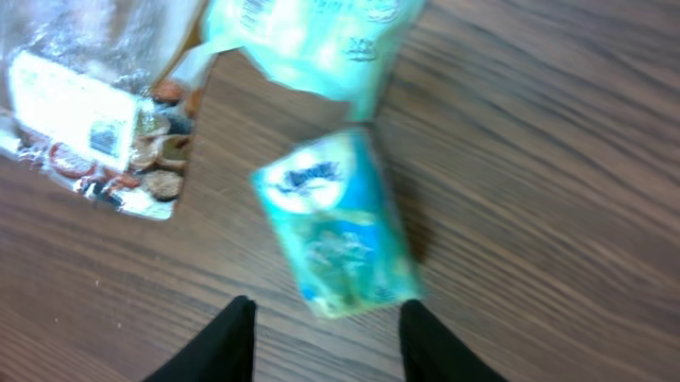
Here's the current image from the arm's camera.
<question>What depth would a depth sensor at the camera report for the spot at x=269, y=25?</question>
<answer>About 5.2 inches.</answer>
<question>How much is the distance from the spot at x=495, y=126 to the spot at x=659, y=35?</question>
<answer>About 2.4 inches.</answer>
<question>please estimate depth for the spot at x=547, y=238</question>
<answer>About 5.8 inches.</answer>
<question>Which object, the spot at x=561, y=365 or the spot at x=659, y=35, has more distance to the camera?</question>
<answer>The spot at x=561, y=365.</answer>
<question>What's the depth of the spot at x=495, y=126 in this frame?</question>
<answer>About 5.6 inches.</answer>
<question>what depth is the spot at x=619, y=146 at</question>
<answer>About 5.2 inches.</answer>
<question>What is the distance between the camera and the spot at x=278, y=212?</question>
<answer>About 5.6 inches.</answer>
